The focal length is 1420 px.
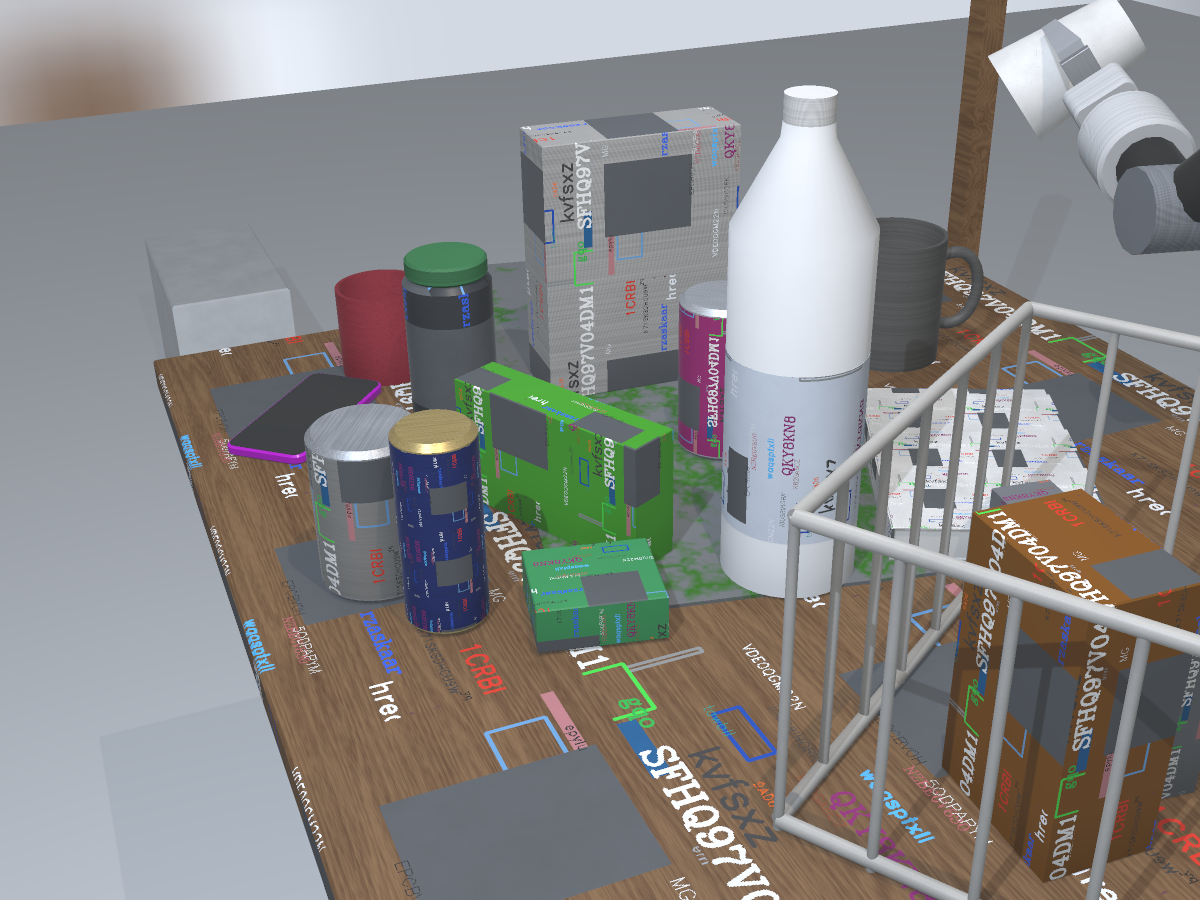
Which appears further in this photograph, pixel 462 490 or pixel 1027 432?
pixel 1027 432

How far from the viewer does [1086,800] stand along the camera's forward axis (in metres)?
0.670

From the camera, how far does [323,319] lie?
3.401m

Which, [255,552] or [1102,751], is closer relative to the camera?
[1102,751]

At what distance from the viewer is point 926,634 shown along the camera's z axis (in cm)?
85.5

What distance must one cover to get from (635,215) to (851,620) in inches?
15.34

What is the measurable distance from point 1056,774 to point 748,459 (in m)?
0.283

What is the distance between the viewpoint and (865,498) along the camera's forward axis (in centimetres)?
101.3

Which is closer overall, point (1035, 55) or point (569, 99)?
point (1035, 55)

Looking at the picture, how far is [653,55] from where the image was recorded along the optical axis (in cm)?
581.4

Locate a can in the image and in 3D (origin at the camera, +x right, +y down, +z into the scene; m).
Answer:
(355, 501), at (-0.150, 0.032, 0.872)

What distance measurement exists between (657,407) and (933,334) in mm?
251

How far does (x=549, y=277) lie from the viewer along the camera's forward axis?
1.110 meters

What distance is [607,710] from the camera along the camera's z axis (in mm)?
811

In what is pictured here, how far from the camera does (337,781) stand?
76.2 centimetres

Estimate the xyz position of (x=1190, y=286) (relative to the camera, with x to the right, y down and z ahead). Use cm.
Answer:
(145.2, -40.2, 348.8)

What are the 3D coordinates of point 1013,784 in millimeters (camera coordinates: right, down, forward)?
(203, 164, 697)

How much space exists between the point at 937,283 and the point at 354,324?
0.486 meters
